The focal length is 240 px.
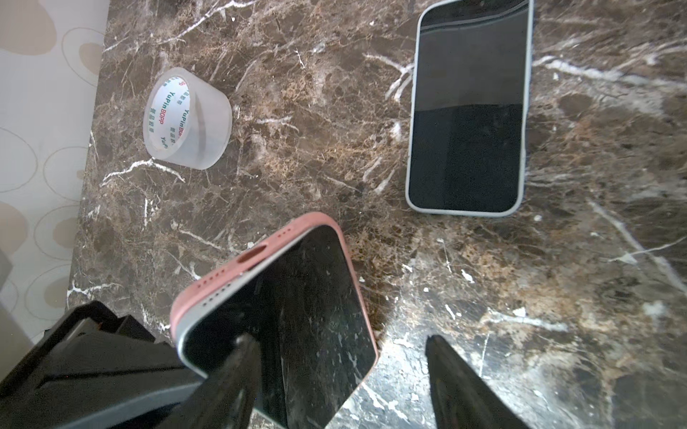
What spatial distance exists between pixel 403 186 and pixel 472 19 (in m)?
0.12

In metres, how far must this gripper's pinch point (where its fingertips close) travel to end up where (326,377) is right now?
0.06

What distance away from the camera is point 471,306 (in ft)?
0.55

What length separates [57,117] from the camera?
0.46 m

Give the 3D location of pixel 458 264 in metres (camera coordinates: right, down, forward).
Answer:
(0.084, 0.035, 0.174)

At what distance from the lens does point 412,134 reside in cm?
18.5

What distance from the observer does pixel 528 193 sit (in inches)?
6.28

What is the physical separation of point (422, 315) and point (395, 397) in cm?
6.3

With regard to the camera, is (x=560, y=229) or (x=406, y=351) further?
(x=406, y=351)

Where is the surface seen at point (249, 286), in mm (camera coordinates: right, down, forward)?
(-34, 25, 88)

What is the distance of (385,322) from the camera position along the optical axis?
7.59 inches

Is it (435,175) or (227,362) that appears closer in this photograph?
(227,362)

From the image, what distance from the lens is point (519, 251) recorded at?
15.9 cm

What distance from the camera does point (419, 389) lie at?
0.586 ft

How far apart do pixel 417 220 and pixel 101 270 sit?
0.51 m

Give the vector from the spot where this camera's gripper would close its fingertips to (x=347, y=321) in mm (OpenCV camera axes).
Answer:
(3, 6, 39)

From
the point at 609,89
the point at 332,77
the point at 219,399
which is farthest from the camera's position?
the point at 332,77

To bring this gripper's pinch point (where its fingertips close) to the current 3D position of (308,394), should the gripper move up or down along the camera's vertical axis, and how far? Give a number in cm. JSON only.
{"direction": "down", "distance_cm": 4.1}

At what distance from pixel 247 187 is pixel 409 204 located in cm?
17.9

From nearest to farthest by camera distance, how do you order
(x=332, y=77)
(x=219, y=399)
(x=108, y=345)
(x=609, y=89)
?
(x=219, y=399)
(x=108, y=345)
(x=609, y=89)
(x=332, y=77)

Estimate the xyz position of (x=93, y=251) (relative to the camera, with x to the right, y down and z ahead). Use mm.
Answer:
(-425, 62, 410)

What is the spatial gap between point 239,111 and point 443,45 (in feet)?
0.73

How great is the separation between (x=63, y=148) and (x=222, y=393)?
66.4cm

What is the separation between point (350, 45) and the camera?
0.23 metres

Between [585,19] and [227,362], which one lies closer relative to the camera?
[227,362]

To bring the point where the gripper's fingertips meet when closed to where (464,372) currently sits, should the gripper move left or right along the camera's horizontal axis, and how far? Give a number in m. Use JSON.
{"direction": "right", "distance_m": 0.036}

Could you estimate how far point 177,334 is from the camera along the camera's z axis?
0.08m
